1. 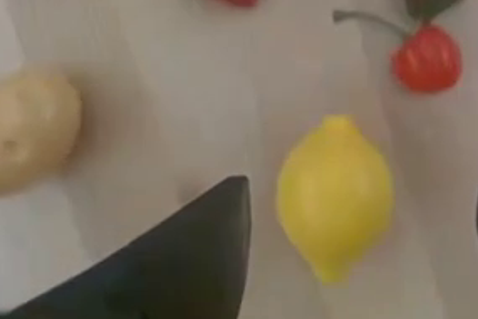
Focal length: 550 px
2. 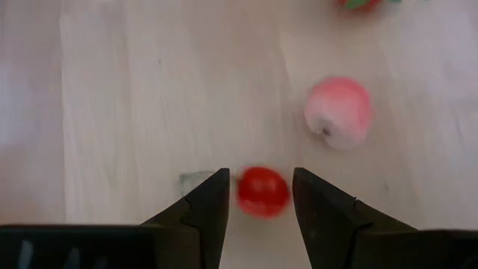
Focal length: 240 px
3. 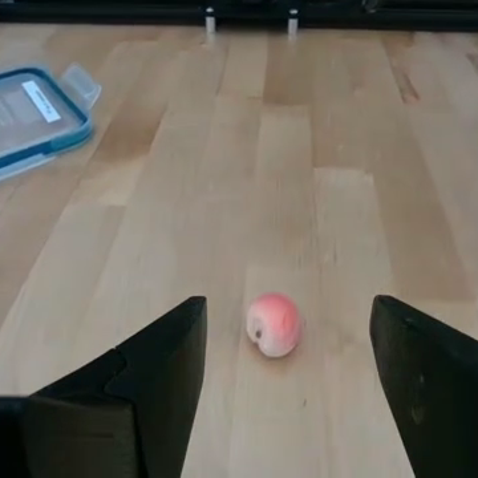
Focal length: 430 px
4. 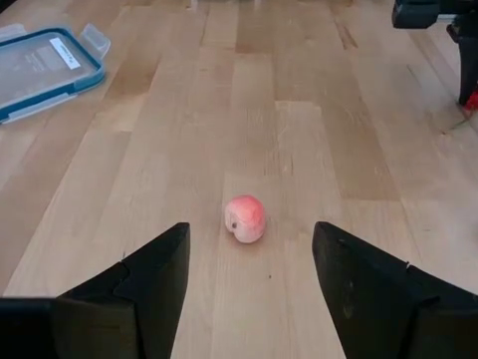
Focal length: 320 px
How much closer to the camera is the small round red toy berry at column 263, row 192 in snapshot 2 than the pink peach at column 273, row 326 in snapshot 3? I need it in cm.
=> 12 centimeters
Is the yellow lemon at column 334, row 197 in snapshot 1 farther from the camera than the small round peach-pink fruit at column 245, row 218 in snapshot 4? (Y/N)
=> N
